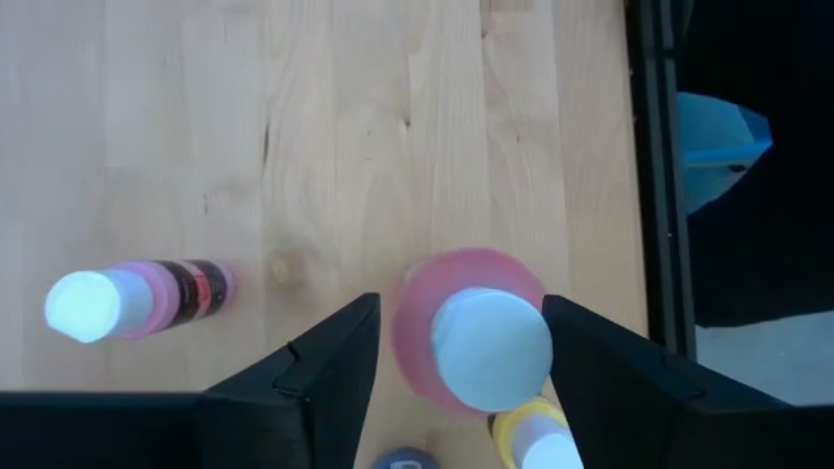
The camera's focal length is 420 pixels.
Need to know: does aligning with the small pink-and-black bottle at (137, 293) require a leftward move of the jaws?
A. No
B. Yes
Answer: B
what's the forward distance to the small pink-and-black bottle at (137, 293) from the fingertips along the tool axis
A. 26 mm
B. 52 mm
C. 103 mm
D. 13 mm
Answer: B
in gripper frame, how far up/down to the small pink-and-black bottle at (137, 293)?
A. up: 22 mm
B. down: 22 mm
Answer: B
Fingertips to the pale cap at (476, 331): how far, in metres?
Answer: 0.013 m
